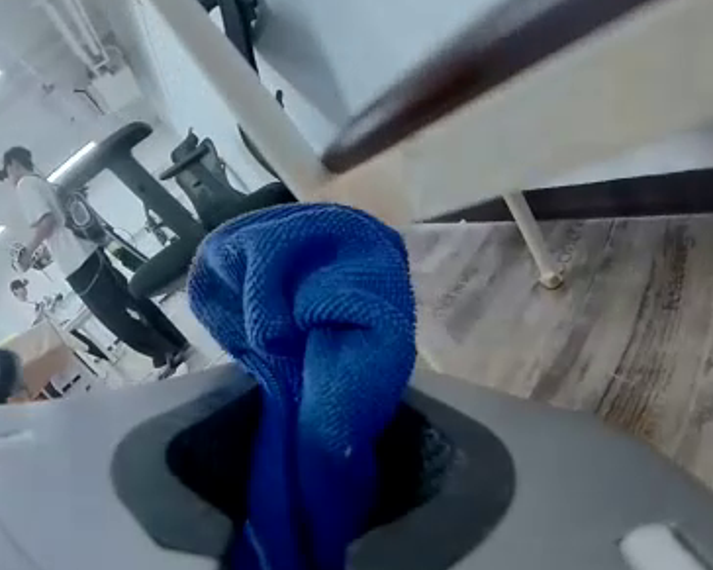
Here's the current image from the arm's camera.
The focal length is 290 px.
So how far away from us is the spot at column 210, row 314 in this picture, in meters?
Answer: 0.087 m.
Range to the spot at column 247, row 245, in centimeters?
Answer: 8.4 cm.
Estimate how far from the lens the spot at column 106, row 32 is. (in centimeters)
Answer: 190.3 cm.
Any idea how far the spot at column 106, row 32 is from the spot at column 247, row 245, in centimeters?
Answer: 441.3 cm.
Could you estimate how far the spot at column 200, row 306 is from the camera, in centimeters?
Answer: 8.8 cm.
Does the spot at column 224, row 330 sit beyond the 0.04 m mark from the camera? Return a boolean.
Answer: True
